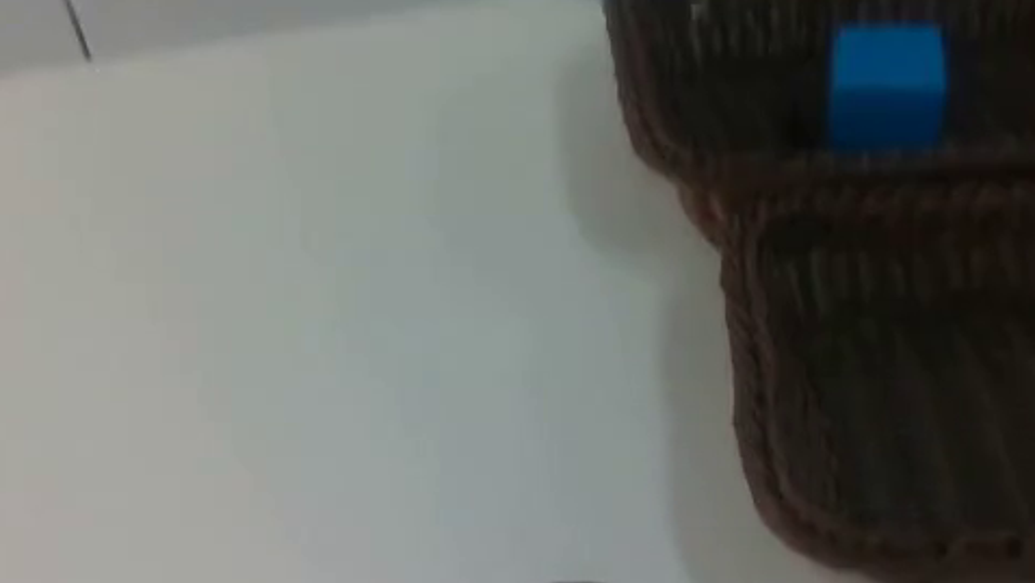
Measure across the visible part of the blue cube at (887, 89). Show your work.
Real size ≈ 5.0 cm
Endpoints: (830, 89), (945, 89)
Size in pixels = 945 - 830 = 115 px
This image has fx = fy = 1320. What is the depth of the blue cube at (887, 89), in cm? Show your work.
Distance = focal length * real size / size in pixels = 1320 * 5.0 / 115 = 57.4 cm
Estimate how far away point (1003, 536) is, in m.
0.423
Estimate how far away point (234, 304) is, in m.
0.604
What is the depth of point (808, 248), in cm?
55.4
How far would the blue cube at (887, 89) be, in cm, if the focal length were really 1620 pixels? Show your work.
Distance = focal length * real size / size in pixels = 1620 * 5.0 / 115 = 70.4 cm
